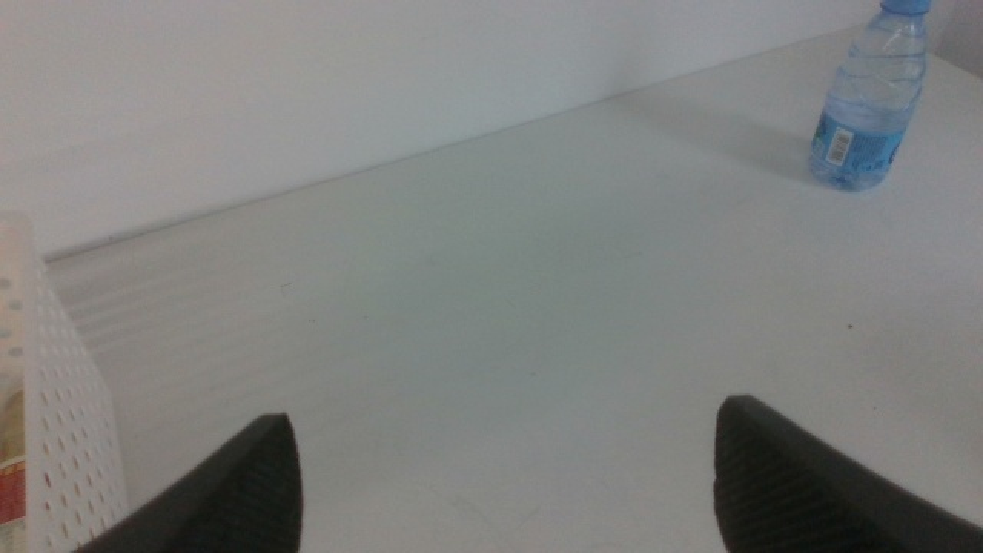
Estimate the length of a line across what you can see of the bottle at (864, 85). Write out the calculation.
True size: about 6.2 cm
Edge pixels: (836, 74), (915, 107)
Size in pixels = sqrt((915 - 836)^2 + (107 - 74)^2) = 86 px
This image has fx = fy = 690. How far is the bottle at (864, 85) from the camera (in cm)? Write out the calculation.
Depth = focal length * true size / size in pixels = 690 * 6.2 / 86 = 49.7 cm
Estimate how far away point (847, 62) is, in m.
0.540
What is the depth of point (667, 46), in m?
0.701
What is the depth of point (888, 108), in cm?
51.8
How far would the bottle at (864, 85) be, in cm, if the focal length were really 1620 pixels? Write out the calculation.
Depth = focal length * true size / size in pixels = 1620 * 6.2 / 86 = 116.8 cm
